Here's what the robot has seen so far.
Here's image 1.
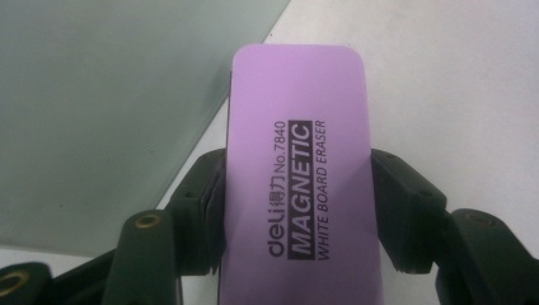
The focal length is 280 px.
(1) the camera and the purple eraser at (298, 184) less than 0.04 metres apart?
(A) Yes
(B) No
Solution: (B)
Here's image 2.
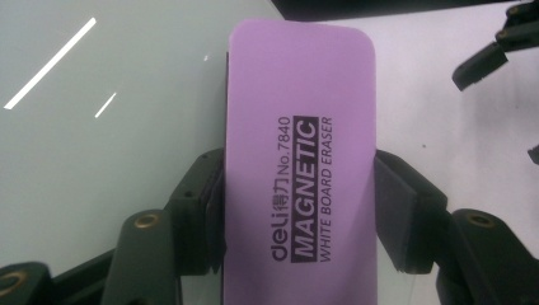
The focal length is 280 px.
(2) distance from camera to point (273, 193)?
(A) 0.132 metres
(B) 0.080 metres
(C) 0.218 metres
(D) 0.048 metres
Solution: (B)
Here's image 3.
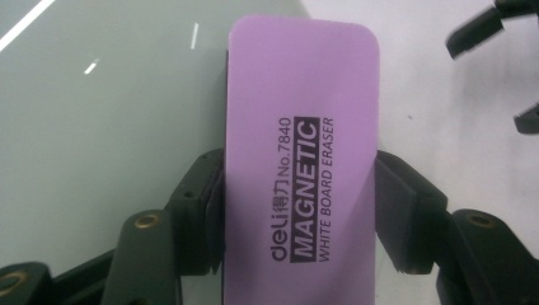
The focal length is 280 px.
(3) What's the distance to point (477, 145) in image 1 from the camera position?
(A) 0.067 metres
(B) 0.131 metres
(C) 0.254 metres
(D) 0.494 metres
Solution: (B)
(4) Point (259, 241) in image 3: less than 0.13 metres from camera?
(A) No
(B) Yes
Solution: (B)
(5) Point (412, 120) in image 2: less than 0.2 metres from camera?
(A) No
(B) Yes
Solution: (A)
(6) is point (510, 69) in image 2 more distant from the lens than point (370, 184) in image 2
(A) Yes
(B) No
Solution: (A)
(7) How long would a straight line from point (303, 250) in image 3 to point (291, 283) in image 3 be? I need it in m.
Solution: 0.010 metres
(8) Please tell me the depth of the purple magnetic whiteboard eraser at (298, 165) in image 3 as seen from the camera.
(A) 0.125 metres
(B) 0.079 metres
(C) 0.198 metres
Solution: (B)
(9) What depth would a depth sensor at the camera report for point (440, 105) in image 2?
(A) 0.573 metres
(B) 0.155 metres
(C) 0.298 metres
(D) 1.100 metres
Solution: (C)
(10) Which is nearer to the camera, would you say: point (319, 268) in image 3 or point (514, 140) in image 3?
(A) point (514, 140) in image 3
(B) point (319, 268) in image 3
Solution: (B)
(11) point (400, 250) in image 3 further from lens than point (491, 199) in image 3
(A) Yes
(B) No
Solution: (B)
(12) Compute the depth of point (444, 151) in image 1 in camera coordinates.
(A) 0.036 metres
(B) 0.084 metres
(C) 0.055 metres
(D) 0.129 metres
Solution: (D)
